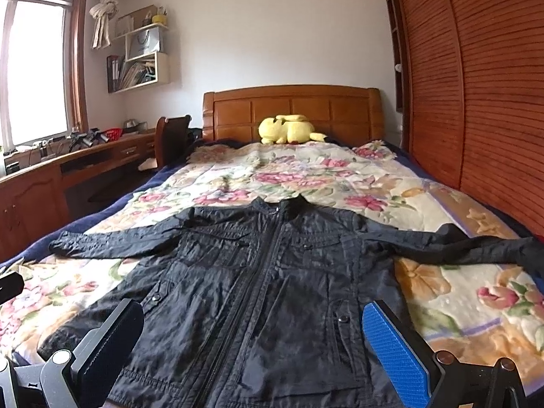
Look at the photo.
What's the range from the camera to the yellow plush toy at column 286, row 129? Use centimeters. That's 168.3 centimeters.
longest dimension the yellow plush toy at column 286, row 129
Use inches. About 14.6 inches.
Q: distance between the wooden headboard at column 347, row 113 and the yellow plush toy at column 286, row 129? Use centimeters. Around 53.7 centimeters.
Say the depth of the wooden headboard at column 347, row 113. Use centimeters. Around 178.1 centimeters.
